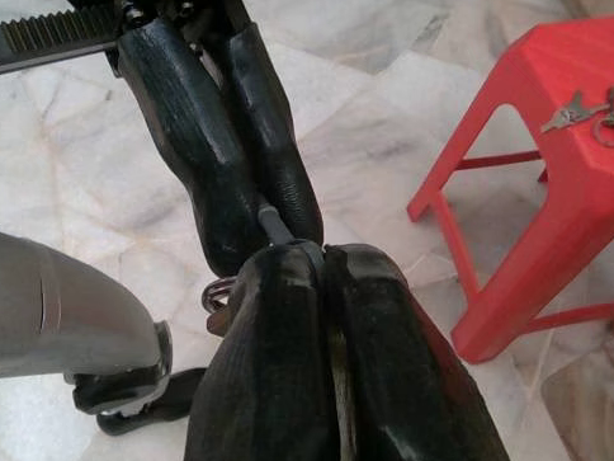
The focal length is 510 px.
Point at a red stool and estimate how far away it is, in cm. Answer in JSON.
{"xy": [605, 191], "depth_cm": 53.9}
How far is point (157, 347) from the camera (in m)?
0.484
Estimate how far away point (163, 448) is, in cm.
77.9
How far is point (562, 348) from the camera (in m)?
0.887
